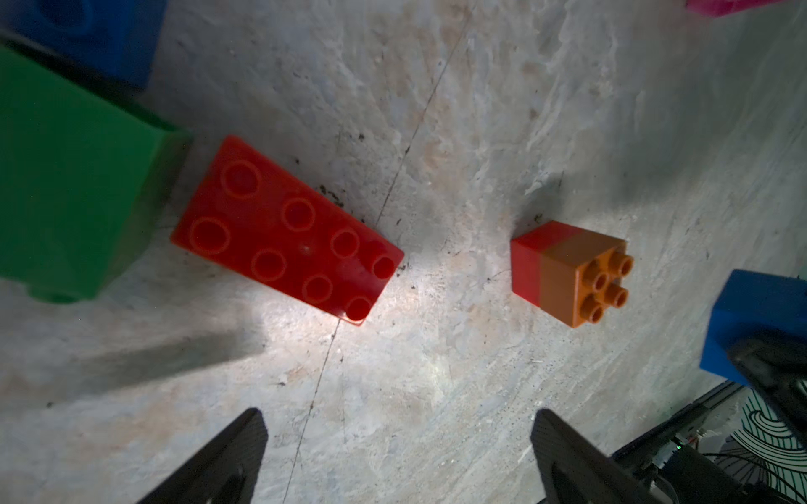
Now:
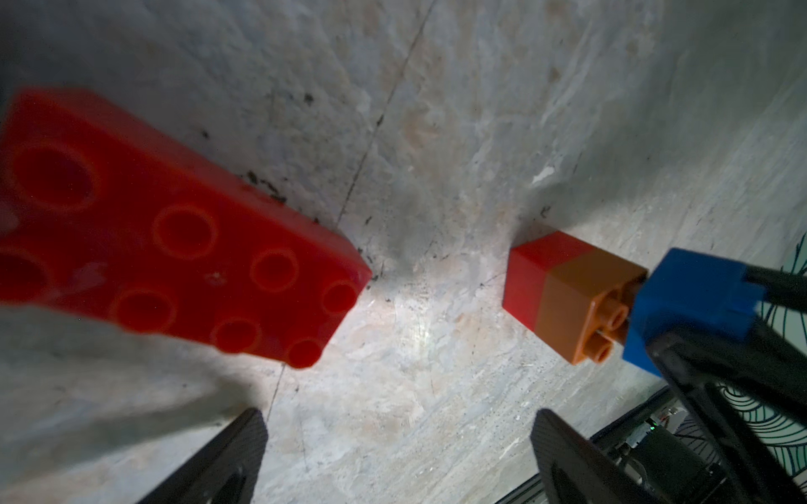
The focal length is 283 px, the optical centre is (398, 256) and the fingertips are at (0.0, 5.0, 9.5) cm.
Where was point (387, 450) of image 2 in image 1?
[412, 433]
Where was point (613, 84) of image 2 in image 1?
[583, 118]
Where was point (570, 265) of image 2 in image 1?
[560, 246]
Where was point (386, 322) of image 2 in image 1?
[411, 306]
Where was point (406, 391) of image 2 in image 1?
[428, 373]
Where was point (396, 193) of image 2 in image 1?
[419, 201]
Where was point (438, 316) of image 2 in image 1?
[453, 305]
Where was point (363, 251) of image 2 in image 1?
[395, 244]
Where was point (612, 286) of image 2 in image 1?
[593, 257]
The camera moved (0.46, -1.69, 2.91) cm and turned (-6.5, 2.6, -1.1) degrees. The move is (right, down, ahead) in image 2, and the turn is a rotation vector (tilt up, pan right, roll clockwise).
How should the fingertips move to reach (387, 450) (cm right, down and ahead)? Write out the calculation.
Match in image 1: (412, 433)
Lens distortion: small
Corrected for the turn = (412, 433) rotated by (6.5, -2.6, 1.1) degrees = (396, 391)
Parallax in y = 391 - 450 = -59 px
Pixels from centre = 391 - 256 = 135 px
Depth = (focal length · move down - pixels from centre · move ahead) / parallax = (283 · (-1.69) - 135 · 2.91) / (-59) = (-478.27 - 392.85) / (-59) = -871.12 / (-59) = 14.8 cm
Right of the camera ≈ -0.6 cm
Down from the camera ≈ 9.5 cm
From the fingertips = (right, down, depth) - fingertips = (-0.6, 9.5, 14.8) - (0.0, 5.0, 9.5) = (-0.6, 4.5, 5.3) cm
Is that point where the fingertips would close? no
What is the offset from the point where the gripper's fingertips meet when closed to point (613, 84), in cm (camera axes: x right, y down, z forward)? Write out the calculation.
Match in image 1: (583, 118)
Lens distortion: small
Corrected for the turn = (583, 118) rotated by (6.5, -2.6, 1.1) degrees = (579, 84)
Parallax in x = 579 - 613 = -34 px
Pixels from centre = 579 - 398 = 181 px
Depth = (focal length · move right - pixels from centre · move ahead) / parallax = (283 · 0.46 - 181 · 2.91) / (-34) = (130.18 - 526.71) / (-34) = -396.53 / (-34) = 11.7 cm
Right of the camera ≈ 8.9 cm
Down from the camera ≈ -6.7 cm
From the fingertips = (right, down, depth) - fingertips = (8.9, -6.7, 11.7) - (0.0, 5.0, 9.5) = (8.9, -11.7, 2.2) cm
Is that point where the fingertips would close? no
